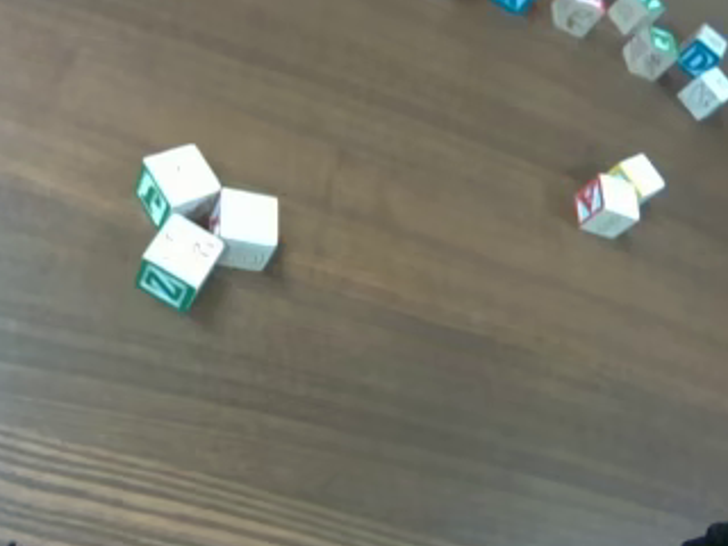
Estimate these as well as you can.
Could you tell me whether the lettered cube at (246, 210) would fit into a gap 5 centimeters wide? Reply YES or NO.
YES

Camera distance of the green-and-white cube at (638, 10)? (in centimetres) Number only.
63.3

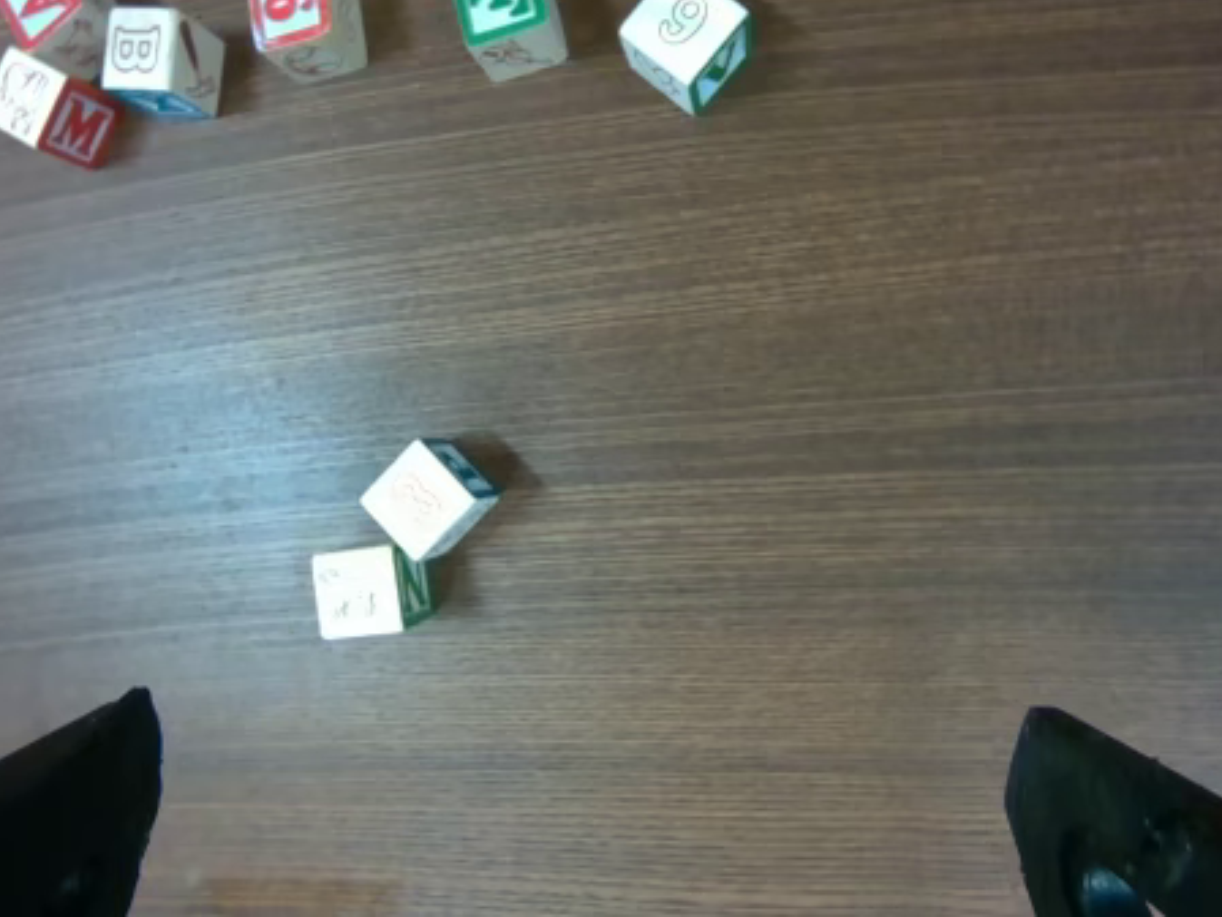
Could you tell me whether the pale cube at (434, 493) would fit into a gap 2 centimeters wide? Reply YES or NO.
NO

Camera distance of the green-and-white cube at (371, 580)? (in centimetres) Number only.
29.7

